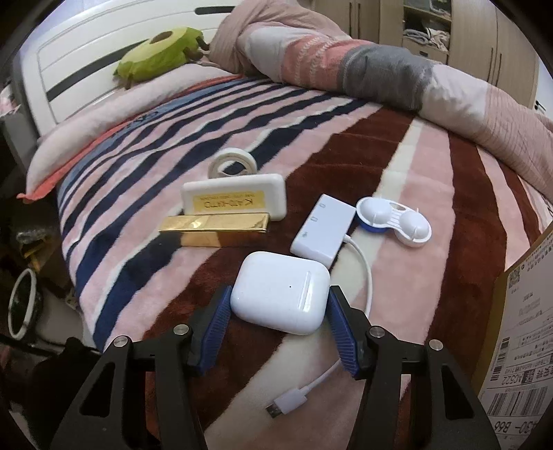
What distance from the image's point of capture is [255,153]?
0.22 metres

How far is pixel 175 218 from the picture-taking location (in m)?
0.16

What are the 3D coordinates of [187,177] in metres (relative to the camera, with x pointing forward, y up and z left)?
(0.207, 0.062, 0.093)

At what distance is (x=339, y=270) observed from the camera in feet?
0.43

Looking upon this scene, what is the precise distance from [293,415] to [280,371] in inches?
1.07

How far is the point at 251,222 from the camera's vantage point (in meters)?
0.14

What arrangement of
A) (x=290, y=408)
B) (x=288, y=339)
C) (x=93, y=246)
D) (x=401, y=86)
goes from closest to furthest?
(x=290, y=408) → (x=288, y=339) → (x=93, y=246) → (x=401, y=86)

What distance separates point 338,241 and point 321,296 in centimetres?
4.2

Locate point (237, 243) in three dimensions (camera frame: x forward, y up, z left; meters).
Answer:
(0.149, -0.005, 0.027)

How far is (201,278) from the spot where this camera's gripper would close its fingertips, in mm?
53

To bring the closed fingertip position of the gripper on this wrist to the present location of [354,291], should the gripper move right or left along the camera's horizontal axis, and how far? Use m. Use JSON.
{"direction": "right", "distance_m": 0.047}

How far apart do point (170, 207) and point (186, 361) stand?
156 millimetres

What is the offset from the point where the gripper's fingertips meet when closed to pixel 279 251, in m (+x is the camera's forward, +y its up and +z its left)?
(0.016, 0.027, -0.001)

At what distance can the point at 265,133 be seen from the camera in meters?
0.24

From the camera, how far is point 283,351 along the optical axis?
0.349 ft

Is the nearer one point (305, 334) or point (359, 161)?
point (305, 334)

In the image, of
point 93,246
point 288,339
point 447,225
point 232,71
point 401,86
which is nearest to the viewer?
point 288,339

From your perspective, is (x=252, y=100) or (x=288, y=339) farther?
(x=252, y=100)

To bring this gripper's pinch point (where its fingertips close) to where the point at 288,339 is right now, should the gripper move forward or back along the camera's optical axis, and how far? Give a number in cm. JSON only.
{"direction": "back", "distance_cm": 1.9}

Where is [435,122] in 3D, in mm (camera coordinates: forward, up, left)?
(304, 239, -335)

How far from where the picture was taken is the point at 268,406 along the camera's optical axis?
0.09 metres

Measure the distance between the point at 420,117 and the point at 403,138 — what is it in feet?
0.64

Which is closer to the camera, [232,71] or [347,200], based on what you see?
[347,200]

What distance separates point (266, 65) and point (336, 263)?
0.57 metres

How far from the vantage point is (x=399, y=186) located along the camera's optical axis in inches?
6.72

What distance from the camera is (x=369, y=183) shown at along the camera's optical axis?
17.6 centimetres

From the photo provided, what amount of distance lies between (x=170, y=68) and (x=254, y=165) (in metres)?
0.62
